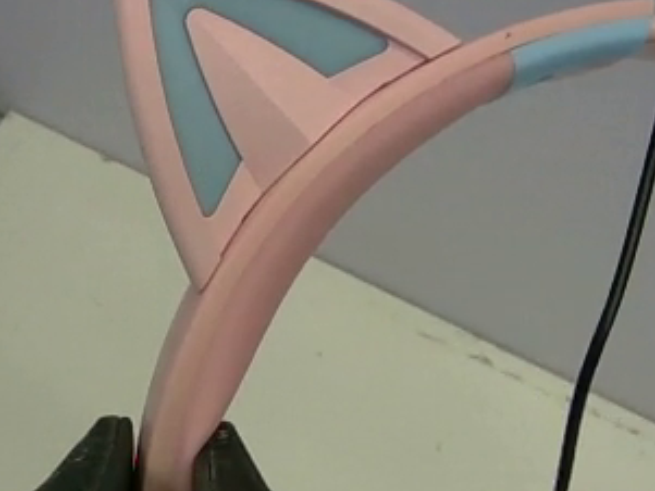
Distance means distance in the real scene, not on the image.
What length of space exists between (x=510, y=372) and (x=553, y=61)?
535 millimetres

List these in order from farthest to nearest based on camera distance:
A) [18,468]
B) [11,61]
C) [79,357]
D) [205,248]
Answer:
[11,61], [79,357], [18,468], [205,248]

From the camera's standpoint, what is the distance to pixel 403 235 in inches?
23.93

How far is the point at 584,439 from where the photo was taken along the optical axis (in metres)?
0.635

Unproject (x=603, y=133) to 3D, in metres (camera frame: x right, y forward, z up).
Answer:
(0.144, 0.483, 0.057)

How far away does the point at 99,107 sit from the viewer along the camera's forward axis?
2.064 feet

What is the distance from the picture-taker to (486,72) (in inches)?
5.20

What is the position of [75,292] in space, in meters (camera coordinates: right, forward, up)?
(-0.183, 0.602, -0.033)

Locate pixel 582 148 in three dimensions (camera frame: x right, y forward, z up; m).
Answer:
(0.136, 0.496, 0.051)

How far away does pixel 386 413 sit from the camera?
0.609 metres

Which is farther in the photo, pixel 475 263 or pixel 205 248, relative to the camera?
pixel 475 263

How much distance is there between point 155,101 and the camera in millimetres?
120

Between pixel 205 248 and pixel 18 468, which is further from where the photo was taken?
pixel 18 468

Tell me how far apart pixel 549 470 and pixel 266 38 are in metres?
0.552

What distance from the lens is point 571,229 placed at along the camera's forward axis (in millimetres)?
543

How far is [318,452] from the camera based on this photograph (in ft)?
1.905

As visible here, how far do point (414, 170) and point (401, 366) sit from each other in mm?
155

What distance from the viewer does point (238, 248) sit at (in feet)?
0.392

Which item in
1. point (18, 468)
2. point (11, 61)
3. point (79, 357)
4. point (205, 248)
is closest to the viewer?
point (205, 248)

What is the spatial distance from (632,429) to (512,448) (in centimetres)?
9.7

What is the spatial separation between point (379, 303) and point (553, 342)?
0.415 feet

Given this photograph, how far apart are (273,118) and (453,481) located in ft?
1.688

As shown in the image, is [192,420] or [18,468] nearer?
[192,420]
